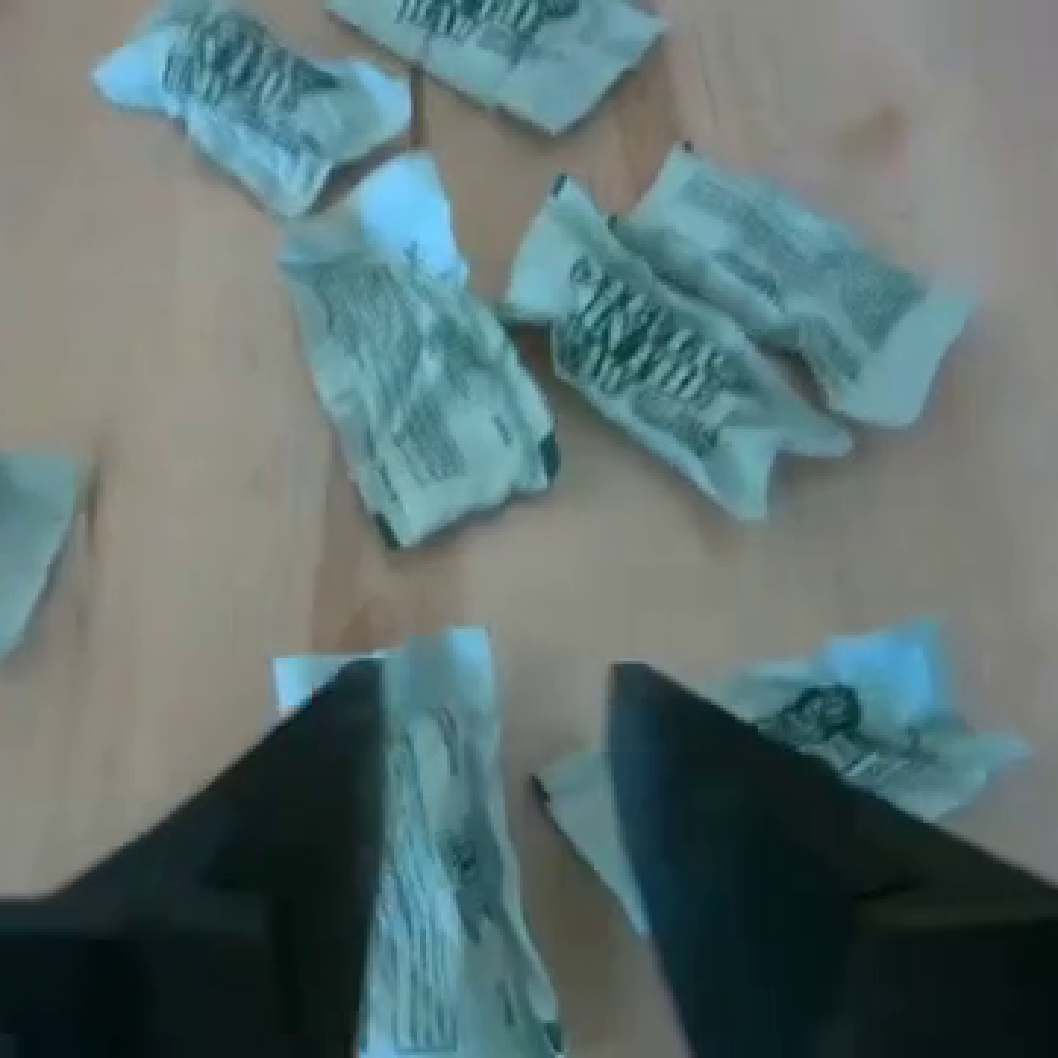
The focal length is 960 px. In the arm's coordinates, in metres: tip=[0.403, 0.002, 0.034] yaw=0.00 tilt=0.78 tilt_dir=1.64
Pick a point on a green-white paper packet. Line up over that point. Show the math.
Green-white paper packet: at (427, 392)
Going straight down, the gripper lands at: (501, 739)
Gap right in the picture ≈ -0.009 m
Gap up in the picture ≈ 0.051 m
Picture right, in the arm's axes = (cos(yaw), sin(yaw)) = (cos(0.00), sin(0.00)) = (1.000, 0.000)
Picture up, in the arm's axes = (-sin(yaw), cos(yaw)) = (0.000, 1.000)
Move = gap right × picture right + gap up × picture up = -0.009 × (1.000, 0.000) + 0.051 × (0.000, 1.000) = (-0.009, 0.051) m
Goal = tip + move = (0.403, 0.002) + (-0.009, 0.051) = (0.394, 0.053) m
Length of the move = √((-0.009)² + 0.051²) = 0.052 m
Lined up before moving (within 0.02 m)? 0.052 ≥ 0.02, so no
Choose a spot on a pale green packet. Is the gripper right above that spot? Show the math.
Pale green packet: at (736, 239)
Going straight down, the gripper lands at: (501, 739)
Gap right in the picture ≈ 0.039 m
Gap up in the picture ≈ 0.074 m
Picture right, in the arm's axes = (cos(yaw), sin(yaw)) = (cos(0.00), sin(0.00)) = (1.000, 0.000)
Picture up, in the arm's axes = (-sin(yaw), cos(yaw)) = (0.000, 1.000)
Move = gap right × picture right + gap up × picture up = 0.039 × (1.000, 0.000) + 0.074 × (0.000, 1.000) = (0.039, 0.074) m
Goal = tip + move = (0.403, 0.002) + (0.039, 0.074) = (0.442, 0.076) m
Length of the move = √(0.039² + 0.074²) = 0.084 m
Lined up (within 0.02 m)? 0.084 ≥ 0.02, so no
